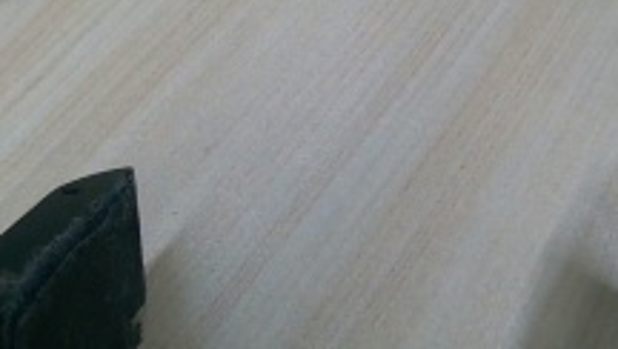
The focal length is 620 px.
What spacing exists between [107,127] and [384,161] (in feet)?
0.176

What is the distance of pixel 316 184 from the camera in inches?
4.50

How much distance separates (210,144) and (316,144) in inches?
0.79

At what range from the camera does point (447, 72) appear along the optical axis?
0.409 ft

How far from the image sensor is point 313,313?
0.104 meters

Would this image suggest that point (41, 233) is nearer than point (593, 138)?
Yes

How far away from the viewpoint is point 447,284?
0.105m

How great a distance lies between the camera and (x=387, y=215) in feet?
0.365

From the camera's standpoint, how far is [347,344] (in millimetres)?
101

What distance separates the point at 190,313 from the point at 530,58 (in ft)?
0.273

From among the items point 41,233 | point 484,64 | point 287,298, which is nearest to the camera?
point 41,233

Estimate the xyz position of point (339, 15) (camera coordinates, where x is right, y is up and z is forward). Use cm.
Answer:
(0.7, 3.4, 13.2)

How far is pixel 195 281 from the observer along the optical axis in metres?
0.107

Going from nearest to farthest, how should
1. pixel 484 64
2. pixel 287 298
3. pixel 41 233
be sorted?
pixel 41 233 → pixel 287 298 → pixel 484 64

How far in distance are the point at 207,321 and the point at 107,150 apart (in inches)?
1.54

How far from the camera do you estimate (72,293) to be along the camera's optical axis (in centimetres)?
7.1

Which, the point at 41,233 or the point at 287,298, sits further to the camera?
the point at 287,298

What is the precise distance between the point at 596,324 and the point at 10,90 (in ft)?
0.386

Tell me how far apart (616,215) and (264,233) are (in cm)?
6.3

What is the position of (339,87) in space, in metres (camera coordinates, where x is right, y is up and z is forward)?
(0.006, 0.017, 0.124)

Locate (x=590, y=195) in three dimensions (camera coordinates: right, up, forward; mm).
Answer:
(52, -4, 112)

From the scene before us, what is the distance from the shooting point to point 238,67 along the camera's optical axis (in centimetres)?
12.7
